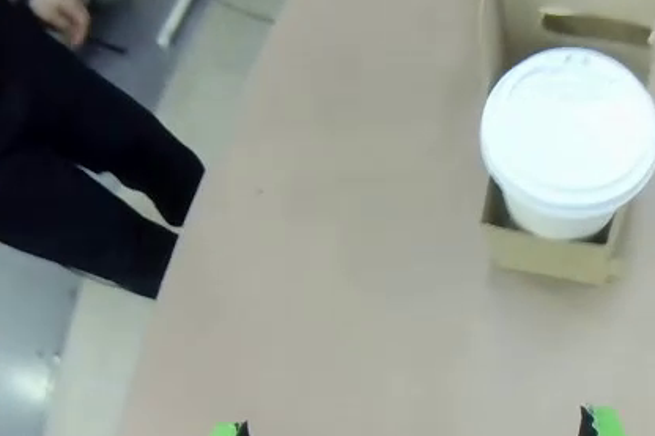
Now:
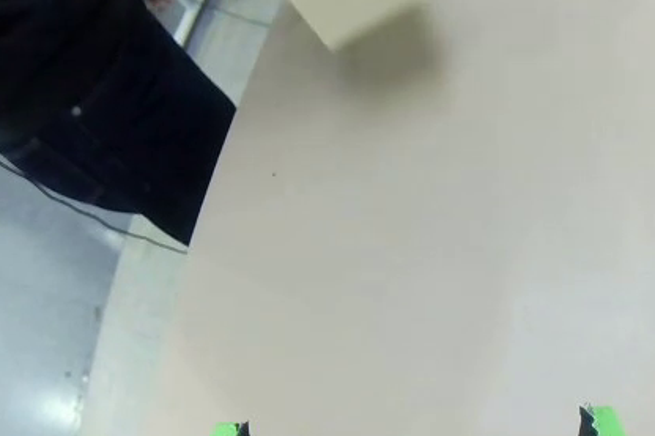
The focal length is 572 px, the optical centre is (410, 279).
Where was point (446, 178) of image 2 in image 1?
[429, 205]
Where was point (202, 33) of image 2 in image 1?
[195, 21]
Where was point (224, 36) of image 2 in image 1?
[217, 25]
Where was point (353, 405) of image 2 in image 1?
[326, 419]
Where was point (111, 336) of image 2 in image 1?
[85, 318]
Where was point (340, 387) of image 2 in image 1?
[314, 402]
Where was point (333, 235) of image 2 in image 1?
[315, 251]
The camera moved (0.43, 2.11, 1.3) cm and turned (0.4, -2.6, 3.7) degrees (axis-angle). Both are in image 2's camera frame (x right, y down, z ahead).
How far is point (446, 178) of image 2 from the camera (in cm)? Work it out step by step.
In image 1: (429, 205)
Lens distortion: small
Without the rotation = (429, 205) rotated by (-0.4, 2.6, -3.7) degrees = (450, 207)
Shift in y = 207 − 178 = 29 px
Pixels from centre = 207 − 279 = -72 px
Depth = (focal length × move down − pixels from centre × move ahead) / shift = (572 × 2.11 − (-72) × 1.3) / 29 = (1206.92 − (-93.6)) / 29 = 1300.52 / 29 = 44.8 cm
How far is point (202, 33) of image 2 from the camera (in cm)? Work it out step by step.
In image 1: (195, 21)
Lens distortion: too large to triangulate
Depth by eye ≈ 195.5 cm
